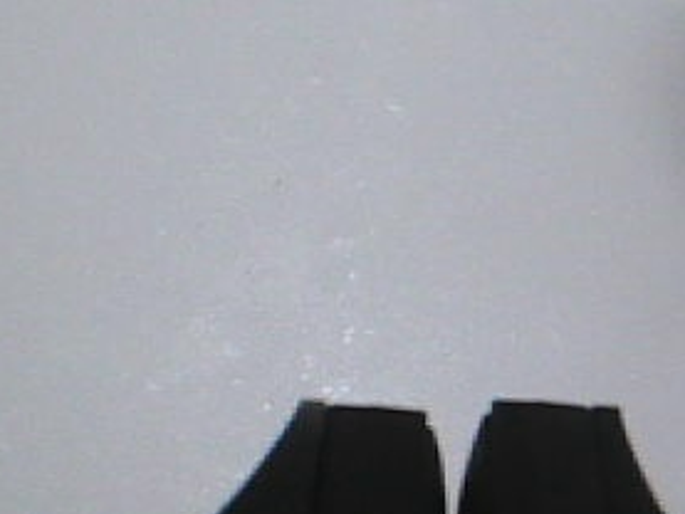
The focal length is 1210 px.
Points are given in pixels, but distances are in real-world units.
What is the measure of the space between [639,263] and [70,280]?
199 millimetres

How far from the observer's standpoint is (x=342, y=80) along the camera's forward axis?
49.3cm

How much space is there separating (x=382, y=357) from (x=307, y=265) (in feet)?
0.16

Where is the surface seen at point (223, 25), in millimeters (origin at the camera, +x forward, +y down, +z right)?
(517, -98, -50)

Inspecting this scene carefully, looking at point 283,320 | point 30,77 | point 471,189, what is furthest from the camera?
point 30,77

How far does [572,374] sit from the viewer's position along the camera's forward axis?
0.40m

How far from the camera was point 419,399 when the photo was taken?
1.288 ft

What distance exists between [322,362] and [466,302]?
54mm

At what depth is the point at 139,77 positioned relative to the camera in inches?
19.58

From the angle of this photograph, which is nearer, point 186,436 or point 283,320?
point 186,436

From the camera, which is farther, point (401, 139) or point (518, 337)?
point (401, 139)

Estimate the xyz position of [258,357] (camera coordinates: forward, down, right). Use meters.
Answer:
(0.406, 0.033, -0.027)

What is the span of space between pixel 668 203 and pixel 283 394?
16.1 centimetres

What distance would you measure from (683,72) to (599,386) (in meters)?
0.16

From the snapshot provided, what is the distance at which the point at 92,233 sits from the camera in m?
0.44

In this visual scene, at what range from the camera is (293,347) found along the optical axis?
0.41 m

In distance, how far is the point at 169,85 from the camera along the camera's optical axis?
0.49m

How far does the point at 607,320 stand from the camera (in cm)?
41.0

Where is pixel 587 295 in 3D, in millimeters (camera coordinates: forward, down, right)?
(417, 13, 85)

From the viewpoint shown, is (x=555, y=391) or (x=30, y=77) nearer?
(x=555, y=391)

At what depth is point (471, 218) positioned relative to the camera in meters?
0.44

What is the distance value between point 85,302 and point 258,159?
0.284 feet

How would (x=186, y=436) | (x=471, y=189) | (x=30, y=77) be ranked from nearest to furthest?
(x=186, y=436), (x=471, y=189), (x=30, y=77)
